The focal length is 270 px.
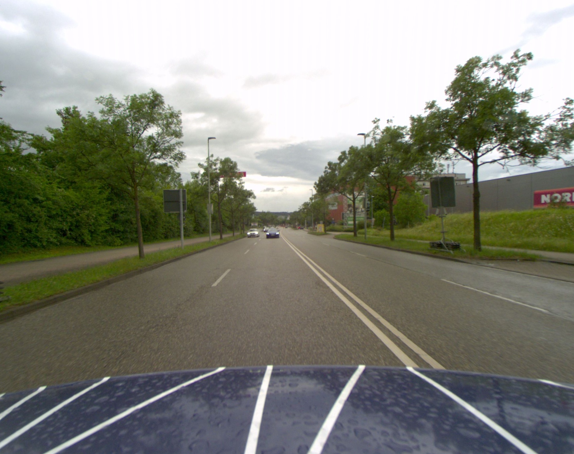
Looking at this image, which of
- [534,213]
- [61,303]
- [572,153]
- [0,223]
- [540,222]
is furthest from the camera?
[534,213]

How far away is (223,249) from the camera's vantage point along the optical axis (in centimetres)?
2094

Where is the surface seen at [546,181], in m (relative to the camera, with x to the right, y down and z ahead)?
(51.16, -9.01, 57.47)

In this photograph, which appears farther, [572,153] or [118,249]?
[118,249]

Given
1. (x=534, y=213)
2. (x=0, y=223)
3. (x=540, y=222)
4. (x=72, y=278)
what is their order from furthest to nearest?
(x=534, y=213) → (x=540, y=222) → (x=0, y=223) → (x=72, y=278)

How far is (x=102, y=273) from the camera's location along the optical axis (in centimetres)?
883

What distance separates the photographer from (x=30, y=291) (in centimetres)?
644

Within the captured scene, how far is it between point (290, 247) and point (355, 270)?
11155mm

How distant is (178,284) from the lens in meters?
8.19

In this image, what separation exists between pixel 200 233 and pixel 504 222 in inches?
1604

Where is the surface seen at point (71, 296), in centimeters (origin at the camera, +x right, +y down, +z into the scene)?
(-546, 174, 650)

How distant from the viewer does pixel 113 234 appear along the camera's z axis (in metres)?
22.0

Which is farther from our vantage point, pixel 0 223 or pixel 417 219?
pixel 417 219

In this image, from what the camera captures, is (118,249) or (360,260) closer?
(360,260)

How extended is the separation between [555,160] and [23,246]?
25.4 m

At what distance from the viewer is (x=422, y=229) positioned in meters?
32.3

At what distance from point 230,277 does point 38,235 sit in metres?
14.3

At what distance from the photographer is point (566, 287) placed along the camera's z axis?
805 cm

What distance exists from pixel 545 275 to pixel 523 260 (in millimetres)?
2436

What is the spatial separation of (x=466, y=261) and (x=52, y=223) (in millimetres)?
23387

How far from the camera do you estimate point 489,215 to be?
83.8ft

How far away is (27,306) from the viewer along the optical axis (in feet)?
17.7

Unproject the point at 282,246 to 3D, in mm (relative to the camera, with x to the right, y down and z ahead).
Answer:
(-469, 1656, 23292)
